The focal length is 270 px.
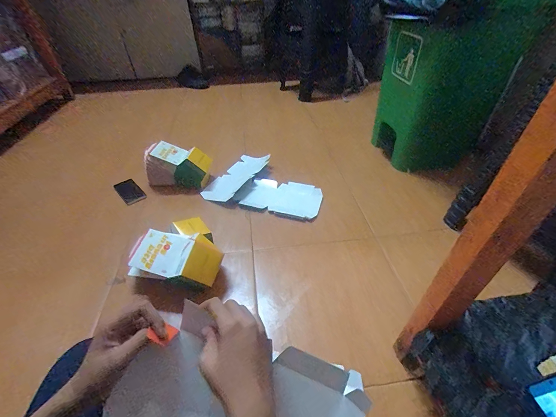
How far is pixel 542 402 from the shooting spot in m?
0.394

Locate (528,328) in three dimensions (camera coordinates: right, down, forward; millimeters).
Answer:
(444, 213, 478)

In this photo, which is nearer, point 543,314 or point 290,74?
point 543,314

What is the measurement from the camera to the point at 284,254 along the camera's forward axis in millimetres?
815

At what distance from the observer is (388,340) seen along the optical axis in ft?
2.074

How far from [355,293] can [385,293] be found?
8.0 cm

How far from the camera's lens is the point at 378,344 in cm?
62.5

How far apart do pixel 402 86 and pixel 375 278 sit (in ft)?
2.462

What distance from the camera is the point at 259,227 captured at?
0.899 metres

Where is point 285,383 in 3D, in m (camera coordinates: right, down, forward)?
(0.011, 0.244, 0.376)

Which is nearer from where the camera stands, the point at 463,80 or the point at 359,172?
the point at 463,80

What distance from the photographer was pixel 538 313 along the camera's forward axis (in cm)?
49.3

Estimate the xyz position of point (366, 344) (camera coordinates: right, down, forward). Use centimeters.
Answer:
(20.5, 31.5, 62.8)

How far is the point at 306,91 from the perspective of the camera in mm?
1810

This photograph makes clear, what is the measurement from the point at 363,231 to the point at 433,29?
0.666m

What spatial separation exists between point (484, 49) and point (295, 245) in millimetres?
836

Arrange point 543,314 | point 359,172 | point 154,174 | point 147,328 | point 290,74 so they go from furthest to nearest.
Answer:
point 290,74, point 359,172, point 154,174, point 543,314, point 147,328

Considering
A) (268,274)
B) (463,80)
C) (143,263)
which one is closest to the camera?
(143,263)

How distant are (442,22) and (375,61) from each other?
113.2cm

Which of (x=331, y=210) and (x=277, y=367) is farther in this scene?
(x=331, y=210)

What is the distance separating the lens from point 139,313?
336 mm

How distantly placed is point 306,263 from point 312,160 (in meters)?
0.645

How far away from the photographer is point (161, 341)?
33.3 centimetres
